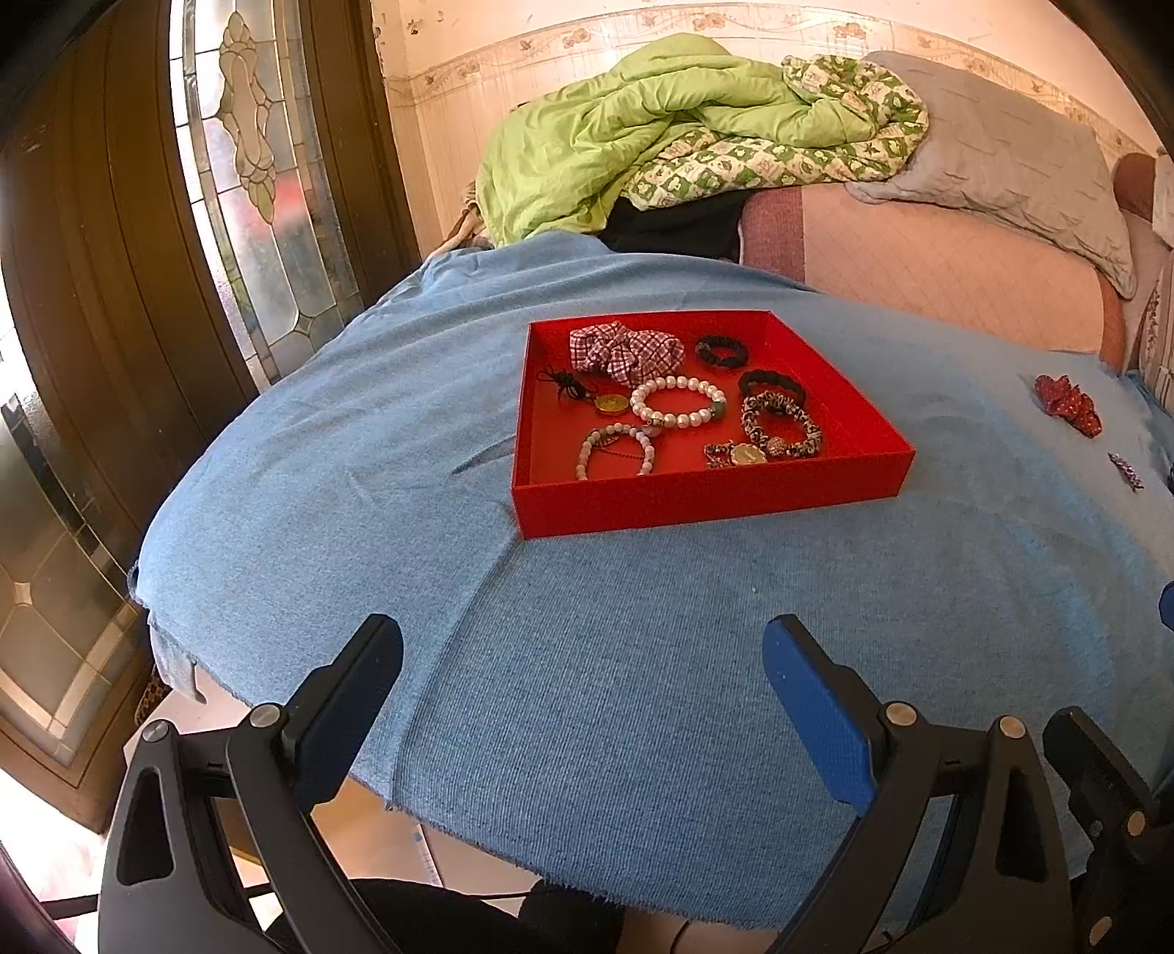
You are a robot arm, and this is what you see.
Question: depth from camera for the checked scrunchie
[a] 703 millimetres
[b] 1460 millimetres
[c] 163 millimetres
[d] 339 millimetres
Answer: d

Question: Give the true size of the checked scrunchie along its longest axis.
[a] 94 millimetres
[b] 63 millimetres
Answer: a

